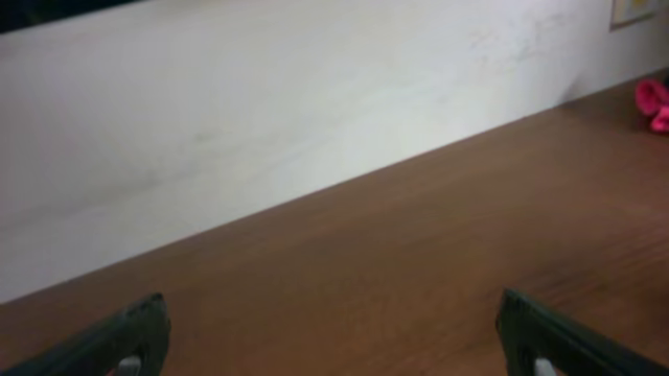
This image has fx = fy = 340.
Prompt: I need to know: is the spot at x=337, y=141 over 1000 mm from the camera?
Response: No.

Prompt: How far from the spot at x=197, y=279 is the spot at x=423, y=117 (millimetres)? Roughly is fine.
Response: Approximately 502 mm.

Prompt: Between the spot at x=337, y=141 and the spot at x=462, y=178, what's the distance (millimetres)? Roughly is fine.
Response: Approximately 235 mm.

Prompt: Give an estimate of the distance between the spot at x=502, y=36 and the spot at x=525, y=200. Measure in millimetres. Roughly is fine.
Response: Approximately 358 mm.

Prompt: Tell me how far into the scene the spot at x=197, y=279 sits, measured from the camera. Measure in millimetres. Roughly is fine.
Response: Approximately 509 mm.

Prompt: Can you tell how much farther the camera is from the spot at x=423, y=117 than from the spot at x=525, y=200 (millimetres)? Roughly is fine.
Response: Approximately 189 mm.

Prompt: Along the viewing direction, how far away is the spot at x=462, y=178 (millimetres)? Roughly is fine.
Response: Approximately 582 mm.

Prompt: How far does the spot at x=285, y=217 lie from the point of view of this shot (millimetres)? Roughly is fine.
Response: Approximately 611 mm.

